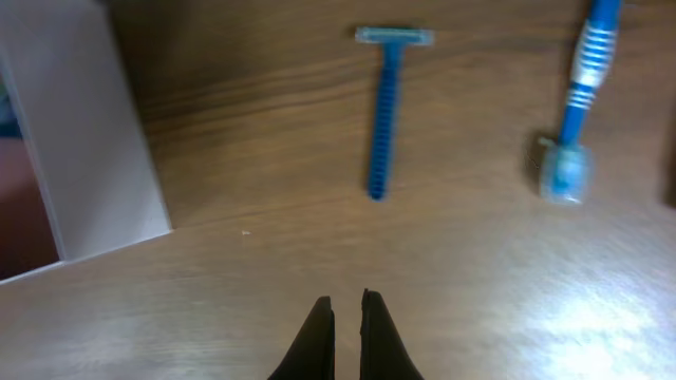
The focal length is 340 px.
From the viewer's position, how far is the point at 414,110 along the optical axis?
0.239 meters

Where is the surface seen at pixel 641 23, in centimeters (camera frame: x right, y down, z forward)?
(19.1, -10.3, 21.2)

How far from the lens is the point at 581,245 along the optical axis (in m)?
0.226

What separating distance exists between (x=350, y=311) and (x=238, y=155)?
146 millimetres

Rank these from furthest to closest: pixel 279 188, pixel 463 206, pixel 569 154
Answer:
pixel 279 188 → pixel 463 206 → pixel 569 154

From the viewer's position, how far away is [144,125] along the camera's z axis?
0.909 feet

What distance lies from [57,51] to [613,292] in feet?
1.309

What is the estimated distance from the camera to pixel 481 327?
0.241m

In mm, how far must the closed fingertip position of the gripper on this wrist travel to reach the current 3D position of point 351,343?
183

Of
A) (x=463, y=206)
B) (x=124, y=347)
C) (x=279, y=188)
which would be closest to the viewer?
(x=463, y=206)

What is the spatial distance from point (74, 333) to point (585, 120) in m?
0.438

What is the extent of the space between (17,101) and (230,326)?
204mm

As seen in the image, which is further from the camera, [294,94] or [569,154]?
[294,94]

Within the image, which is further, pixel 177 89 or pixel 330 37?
pixel 177 89

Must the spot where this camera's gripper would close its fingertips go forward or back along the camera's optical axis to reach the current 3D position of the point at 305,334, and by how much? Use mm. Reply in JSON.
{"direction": "back", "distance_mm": 23}

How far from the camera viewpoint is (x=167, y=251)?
0.918 feet

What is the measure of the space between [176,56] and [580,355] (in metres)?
0.366

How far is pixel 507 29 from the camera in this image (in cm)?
22.6

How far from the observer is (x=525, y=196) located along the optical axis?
23.0 centimetres

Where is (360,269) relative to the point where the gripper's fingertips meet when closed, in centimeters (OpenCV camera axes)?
(1.9, 2.5, 15.8)

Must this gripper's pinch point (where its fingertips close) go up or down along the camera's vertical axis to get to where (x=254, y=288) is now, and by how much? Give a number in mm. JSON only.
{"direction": "down", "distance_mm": 44}

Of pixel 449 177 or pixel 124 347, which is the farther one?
pixel 124 347

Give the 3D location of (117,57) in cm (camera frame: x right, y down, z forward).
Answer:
(-17.5, -10.6, 27.4)

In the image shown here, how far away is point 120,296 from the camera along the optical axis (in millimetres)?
291

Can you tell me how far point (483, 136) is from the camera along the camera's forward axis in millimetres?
232

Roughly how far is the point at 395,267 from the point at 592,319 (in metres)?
0.134

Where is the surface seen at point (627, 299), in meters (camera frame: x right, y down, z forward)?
(0.193, 0.073, 0.223)
